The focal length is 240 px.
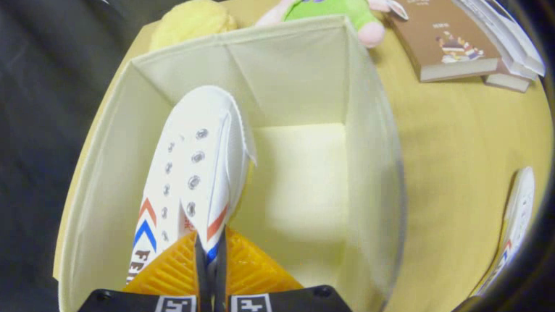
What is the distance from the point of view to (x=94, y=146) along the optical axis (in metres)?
0.138

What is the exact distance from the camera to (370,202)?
0.153 meters

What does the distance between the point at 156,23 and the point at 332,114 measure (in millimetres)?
617

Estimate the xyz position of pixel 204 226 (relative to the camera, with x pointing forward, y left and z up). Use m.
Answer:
(0.117, 0.037, -0.044)

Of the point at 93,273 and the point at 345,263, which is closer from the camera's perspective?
the point at 93,273

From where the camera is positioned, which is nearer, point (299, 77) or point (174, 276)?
point (174, 276)

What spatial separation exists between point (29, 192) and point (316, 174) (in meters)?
0.681

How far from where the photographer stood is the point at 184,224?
12.8 cm

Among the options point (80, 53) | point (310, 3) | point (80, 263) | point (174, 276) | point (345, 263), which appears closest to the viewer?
point (174, 276)

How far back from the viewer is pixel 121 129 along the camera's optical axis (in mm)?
163

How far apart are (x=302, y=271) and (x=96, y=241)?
0.205 metres

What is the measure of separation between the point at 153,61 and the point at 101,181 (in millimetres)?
129

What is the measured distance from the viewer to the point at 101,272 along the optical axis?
0.429 ft

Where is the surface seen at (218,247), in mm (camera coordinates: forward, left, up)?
(114, 28, -56)

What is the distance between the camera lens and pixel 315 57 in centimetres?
17.3

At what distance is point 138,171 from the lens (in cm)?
18.3

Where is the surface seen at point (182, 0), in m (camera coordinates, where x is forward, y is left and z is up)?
(0.565, 0.268, 0.580)

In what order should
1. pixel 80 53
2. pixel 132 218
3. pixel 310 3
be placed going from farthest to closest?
pixel 80 53, pixel 310 3, pixel 132 218

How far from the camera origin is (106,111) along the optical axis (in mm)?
148

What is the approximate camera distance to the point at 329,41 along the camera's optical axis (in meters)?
0.155

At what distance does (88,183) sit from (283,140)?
21.1 centimetres

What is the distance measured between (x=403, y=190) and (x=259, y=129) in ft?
0.715
